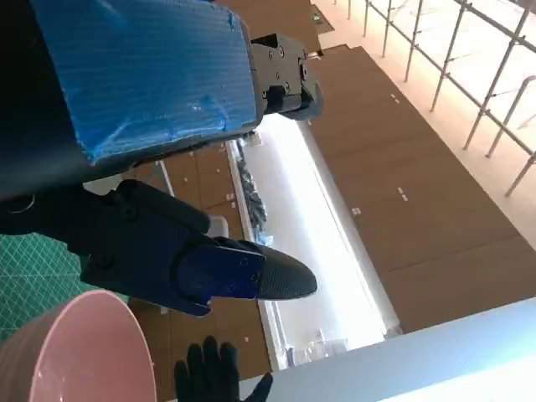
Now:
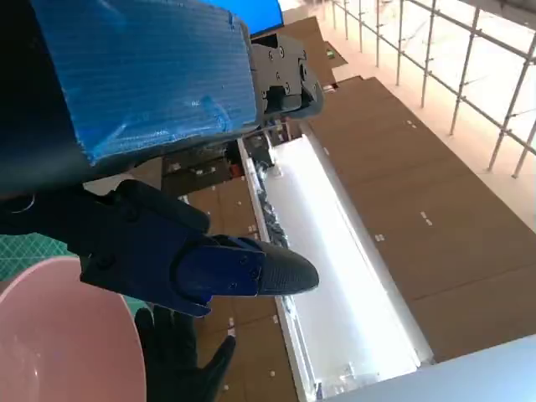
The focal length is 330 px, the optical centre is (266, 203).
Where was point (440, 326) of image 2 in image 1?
[408, 297]
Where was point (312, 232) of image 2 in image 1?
[290, 202]
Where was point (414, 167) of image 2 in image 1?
[394, 142]
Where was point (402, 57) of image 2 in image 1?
[390, 27]
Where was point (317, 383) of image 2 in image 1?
[289, 349]
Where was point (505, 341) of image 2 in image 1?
[465, 311]
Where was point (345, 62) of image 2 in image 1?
[332, 29]
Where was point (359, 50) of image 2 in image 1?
[347, 17]
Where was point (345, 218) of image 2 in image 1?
[323, 190]
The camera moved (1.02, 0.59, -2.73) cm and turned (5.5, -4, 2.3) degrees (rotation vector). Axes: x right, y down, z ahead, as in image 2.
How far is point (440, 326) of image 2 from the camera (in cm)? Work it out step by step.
Same point in image 1: (408, 297)
Lens distortion: small
Corrected for the turn = (408, 297) rotated by (-5.5, 4, -2.3) degrees = (446, 330)
Parallax in x = 446 − 440 = 6 px, too small to triangulate
Depth ≈ 168.2 cm
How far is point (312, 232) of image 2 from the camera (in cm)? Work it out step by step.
Same point in image 1: (290, 202)
Lens distortion: small
Corrected for the turn = (290, 202) rotated by (-5.5, 4, -2.3) degrees = (314, 232)
Parallax in x = 314 − 312 = 2 px, too small to triangulate
Depth ≈ 272.9 cm
